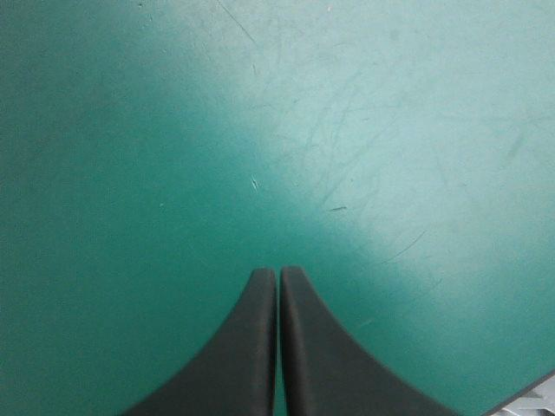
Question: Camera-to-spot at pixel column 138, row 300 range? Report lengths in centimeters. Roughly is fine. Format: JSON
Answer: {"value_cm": 26}

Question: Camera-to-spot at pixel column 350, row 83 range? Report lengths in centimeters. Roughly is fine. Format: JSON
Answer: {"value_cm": 25}

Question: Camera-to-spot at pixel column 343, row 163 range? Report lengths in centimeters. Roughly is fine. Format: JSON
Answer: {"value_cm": 24}

